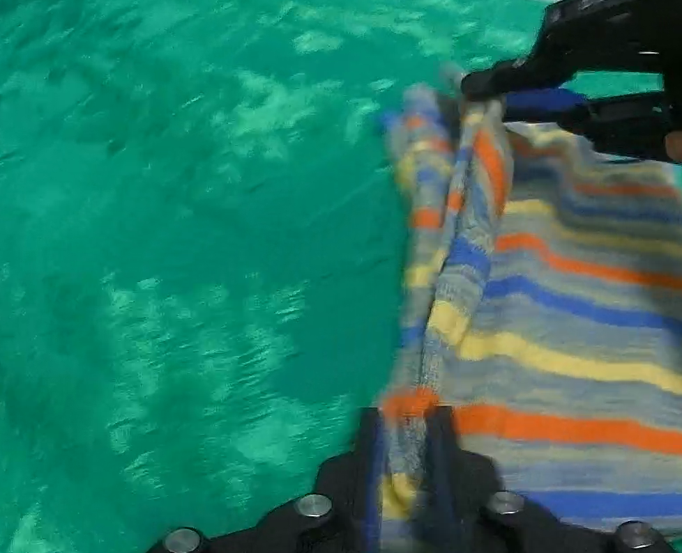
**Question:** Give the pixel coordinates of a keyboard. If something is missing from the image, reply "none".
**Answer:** none

**Question:** Where in the image do you see a small striped knit garment, and how far from the camera (in millimeters)? If something is missing from the image, reply "none".
**Answer:** column 601, row 329, 152 mm

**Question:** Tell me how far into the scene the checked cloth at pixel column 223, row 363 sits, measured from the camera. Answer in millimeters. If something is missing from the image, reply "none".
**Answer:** none

